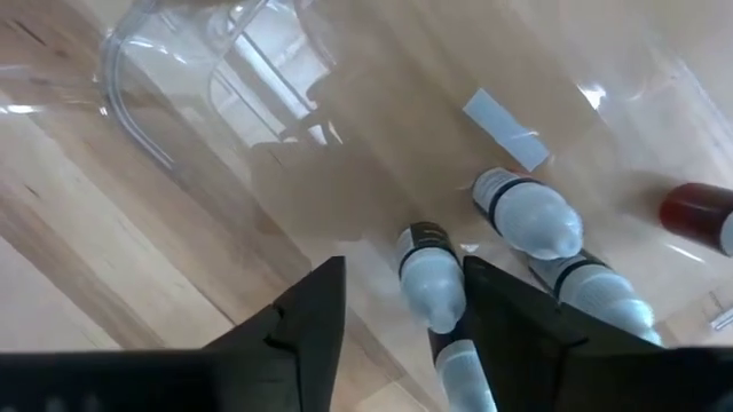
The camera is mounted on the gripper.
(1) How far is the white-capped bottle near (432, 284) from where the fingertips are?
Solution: I'd put it at 14 millimeters.
